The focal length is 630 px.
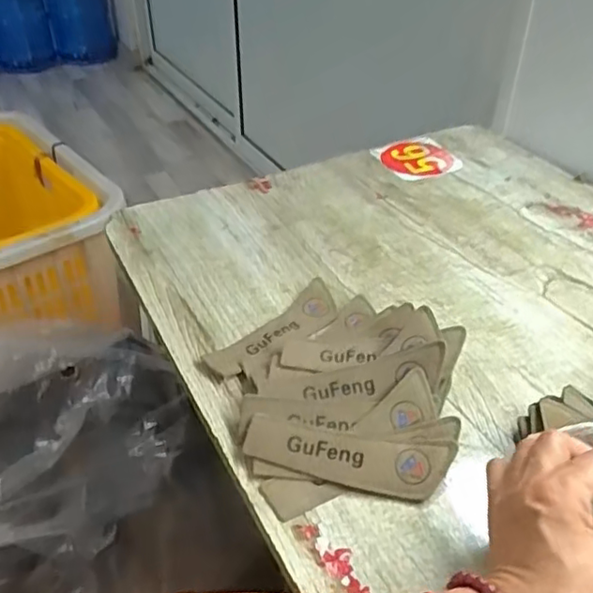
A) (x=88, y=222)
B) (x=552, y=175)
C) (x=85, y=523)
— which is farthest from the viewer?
(x=88, y=222)

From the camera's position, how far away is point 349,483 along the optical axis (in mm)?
460

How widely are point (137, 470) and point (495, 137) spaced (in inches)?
27.98

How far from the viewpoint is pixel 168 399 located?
0.898 meters

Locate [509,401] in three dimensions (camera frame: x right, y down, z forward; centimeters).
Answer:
(18.2, 8.9, 53.4)

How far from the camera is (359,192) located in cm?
83.1

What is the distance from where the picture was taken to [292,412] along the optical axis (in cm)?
50.0

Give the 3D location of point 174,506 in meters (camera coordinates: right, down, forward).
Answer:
(-0.154, 0.265, 0.790)

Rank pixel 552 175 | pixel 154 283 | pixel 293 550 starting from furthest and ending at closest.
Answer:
pixel 552 175
pixel 154 283
pixel 293 550

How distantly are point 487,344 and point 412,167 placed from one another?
38.1cm

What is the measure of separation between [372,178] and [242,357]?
0.400 metres

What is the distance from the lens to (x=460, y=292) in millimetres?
661

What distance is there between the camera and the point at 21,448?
2.809 feet

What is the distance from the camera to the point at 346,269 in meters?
0.691

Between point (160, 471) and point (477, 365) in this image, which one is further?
point (160, 471)

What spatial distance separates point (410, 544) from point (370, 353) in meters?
0.164

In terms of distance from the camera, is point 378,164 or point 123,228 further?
point 378,164

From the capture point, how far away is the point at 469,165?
35.02 inches

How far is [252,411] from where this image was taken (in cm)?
50.4

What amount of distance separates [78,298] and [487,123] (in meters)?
0.824

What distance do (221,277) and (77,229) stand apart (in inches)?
18.56

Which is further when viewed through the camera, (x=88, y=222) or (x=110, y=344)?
(x=88, y=222)

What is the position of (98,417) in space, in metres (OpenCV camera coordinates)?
(-0.269, 0.164, 0.852)
